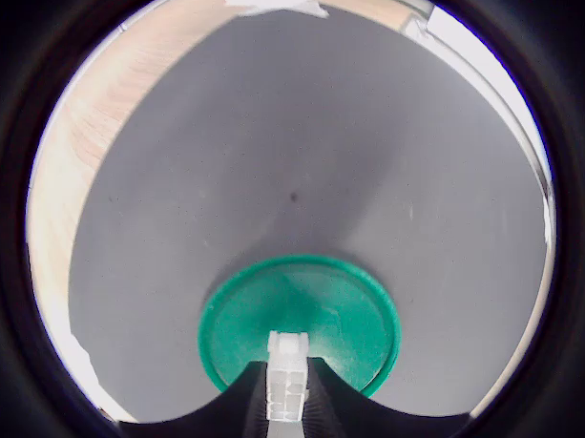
Estimate how far the surface at x=481, y=336 lies from the green lid located at x=301, y=319 in the physical scene. approx. 11.9 centimeters
Distance of the green lid located at x=301, y=319 from the lens? approx. 10.2 centimeters
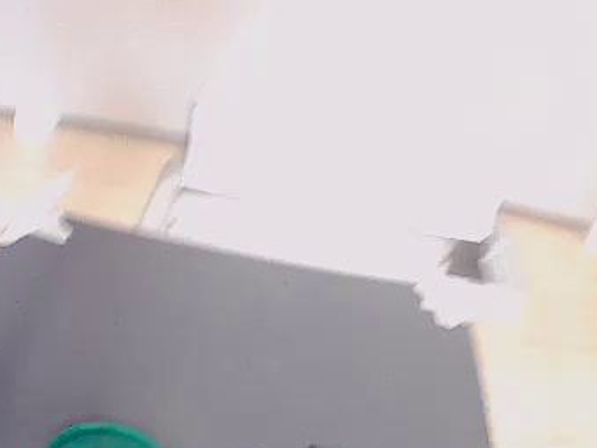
Estimate how far the surface at x=261, y=356 lies from the surface at x=86, y=429 in the physical scene. approx. 13.5 centimeters
Distance of the surface at x=261, y=356 from the lens? approx. 31.8 centimeters
